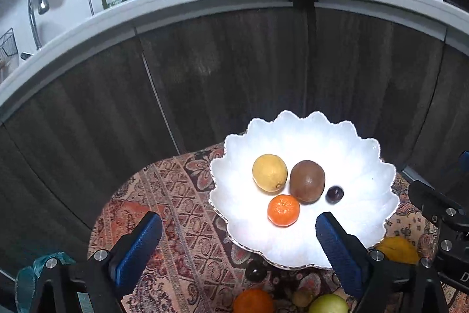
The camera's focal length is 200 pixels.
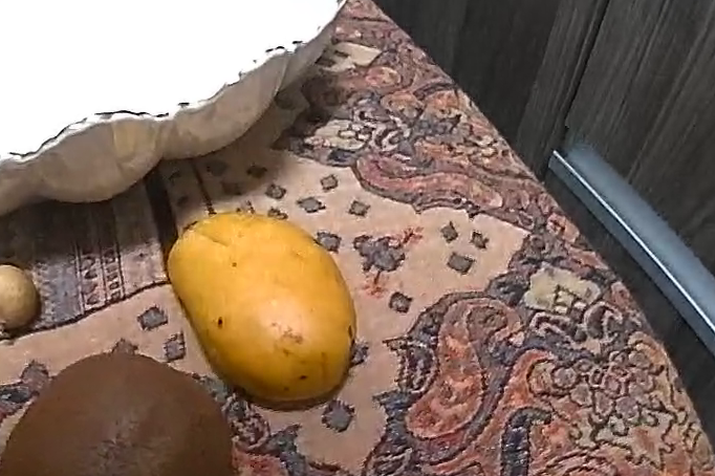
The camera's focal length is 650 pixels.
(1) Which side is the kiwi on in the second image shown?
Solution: Left
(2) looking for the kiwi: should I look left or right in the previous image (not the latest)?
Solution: Right
